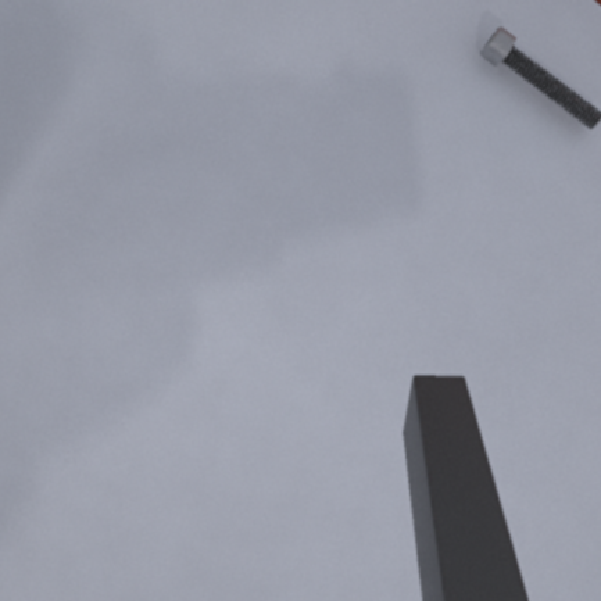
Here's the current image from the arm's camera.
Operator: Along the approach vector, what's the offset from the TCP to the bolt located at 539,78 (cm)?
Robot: about 12.1 cm
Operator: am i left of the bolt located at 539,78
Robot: yes
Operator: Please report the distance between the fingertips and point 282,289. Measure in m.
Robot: about 0.065 m
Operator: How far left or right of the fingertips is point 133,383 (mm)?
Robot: 22 mm left
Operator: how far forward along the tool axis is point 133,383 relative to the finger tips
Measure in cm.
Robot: about 3.3 cm
